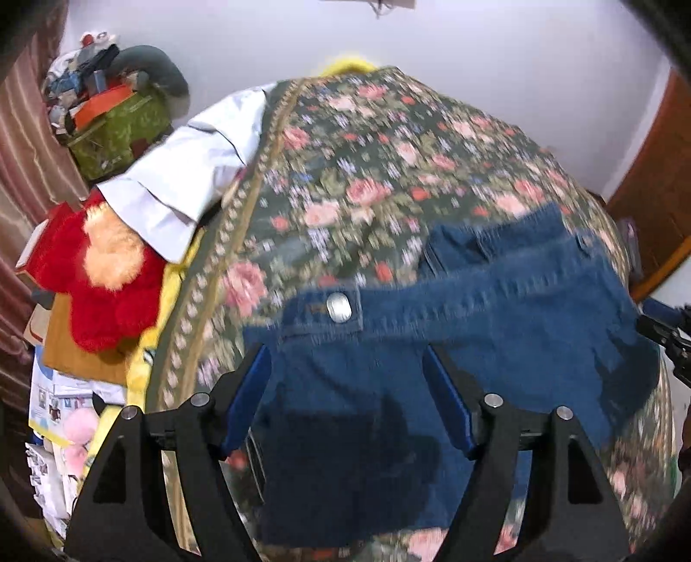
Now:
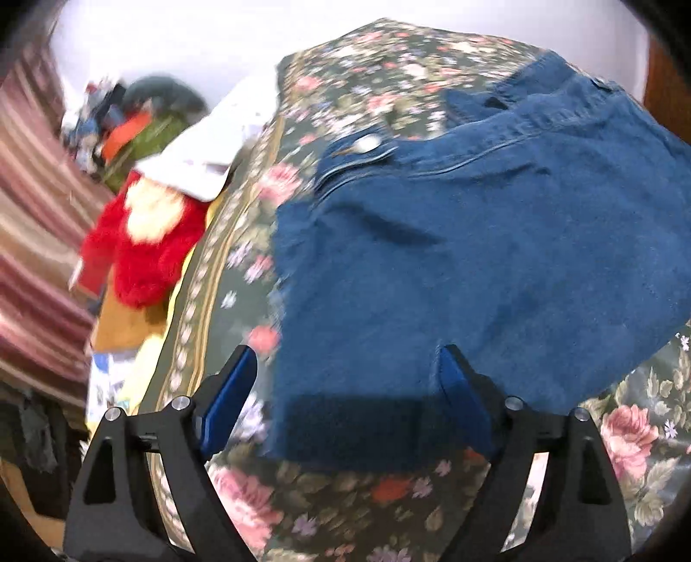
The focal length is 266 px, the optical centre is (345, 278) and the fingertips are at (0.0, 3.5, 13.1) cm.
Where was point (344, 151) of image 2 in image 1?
[313, 309]
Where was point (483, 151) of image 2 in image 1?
[443, 316]
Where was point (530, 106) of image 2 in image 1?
[504, 269]
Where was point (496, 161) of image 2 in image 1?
[450, 332]
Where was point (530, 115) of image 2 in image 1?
[500, 280]
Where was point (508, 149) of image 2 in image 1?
[466, 320]
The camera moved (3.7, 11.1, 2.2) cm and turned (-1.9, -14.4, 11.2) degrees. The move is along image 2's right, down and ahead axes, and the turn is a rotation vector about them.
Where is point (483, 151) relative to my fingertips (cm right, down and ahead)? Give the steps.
In image 1: (443, 316)
Lens distortion: too large to triangulate
Depth ≈ 17.4 cm
Right of the camera ≈ 11.0 cm
Down from the camera ≈ -10.1 cm
From the fingertips = (right, down, depth) − fingertips = (11.0, -10.1, 17.4) − (0.0, 3.5, 13.1) = (11.0, -13.6, 4.3) cm
Between the fingers? no
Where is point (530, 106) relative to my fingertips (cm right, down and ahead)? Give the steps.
In image 1: (504, 269)
Lens distortion: too large to triangulate
Depth ≈ 16.2 cm
Right of the camera ≈ 17.2 cm
Down from the camera ≈ -15.9 cm
From the fingertips = (right, down, depth) − fingertips = (17.2, -15.9, 16.2) − (0.0, 3.5, 13.1) = (17.2, -19.4, 3.1) cm
Between the fingers? no
